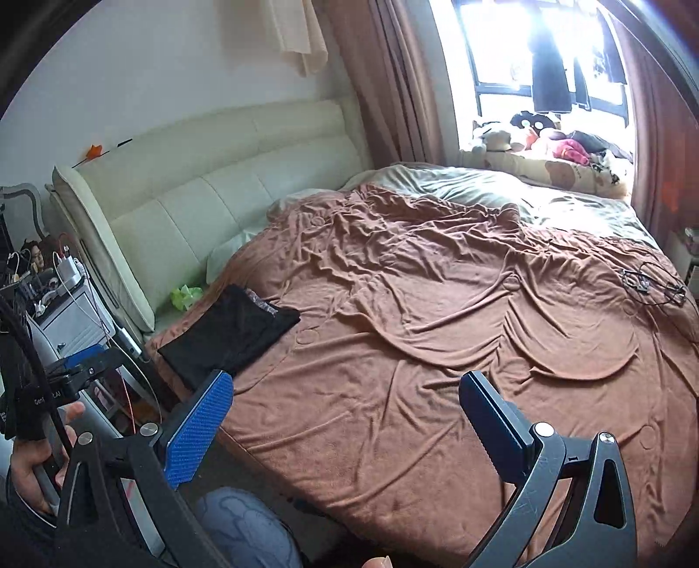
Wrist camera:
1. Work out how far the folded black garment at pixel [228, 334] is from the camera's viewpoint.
512 mm, roughly.
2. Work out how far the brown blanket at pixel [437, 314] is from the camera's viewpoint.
479 mm, roughly.
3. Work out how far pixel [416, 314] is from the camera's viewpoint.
487 mm, roughly.
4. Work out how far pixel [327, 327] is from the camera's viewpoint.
498 mm, roughly.
